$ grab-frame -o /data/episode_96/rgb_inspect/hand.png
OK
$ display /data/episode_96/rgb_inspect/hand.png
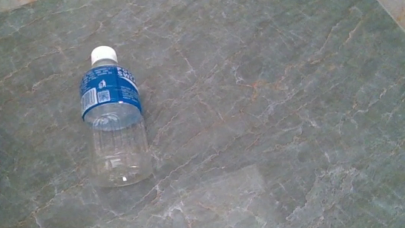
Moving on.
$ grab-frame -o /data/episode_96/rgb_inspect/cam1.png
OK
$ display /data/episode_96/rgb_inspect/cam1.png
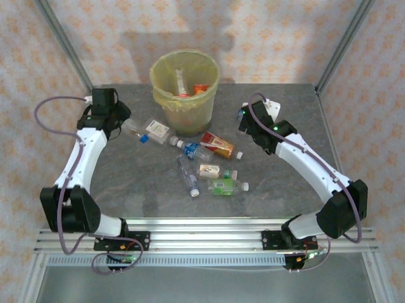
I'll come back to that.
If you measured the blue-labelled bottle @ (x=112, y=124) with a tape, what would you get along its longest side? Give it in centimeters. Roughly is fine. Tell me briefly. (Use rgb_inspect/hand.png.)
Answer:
16 cm end to end.
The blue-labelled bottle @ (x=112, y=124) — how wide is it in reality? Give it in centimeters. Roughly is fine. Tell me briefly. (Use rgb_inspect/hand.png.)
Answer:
6 cm or so.
